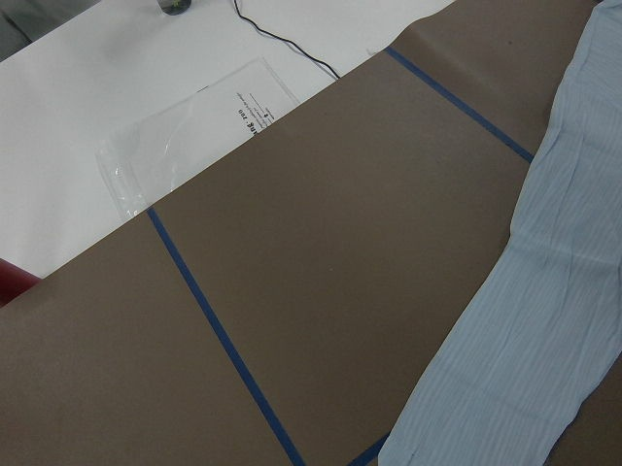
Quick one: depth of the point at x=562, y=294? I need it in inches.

18 inches.

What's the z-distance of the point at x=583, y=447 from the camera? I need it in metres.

0.39 metres.

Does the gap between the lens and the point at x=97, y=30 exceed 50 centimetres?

Yes.

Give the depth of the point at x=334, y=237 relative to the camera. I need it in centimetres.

53 centimetres.

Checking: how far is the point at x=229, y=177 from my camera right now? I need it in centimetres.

60 centimetres.

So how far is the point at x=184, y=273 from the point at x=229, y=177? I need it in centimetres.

14 centimetres.

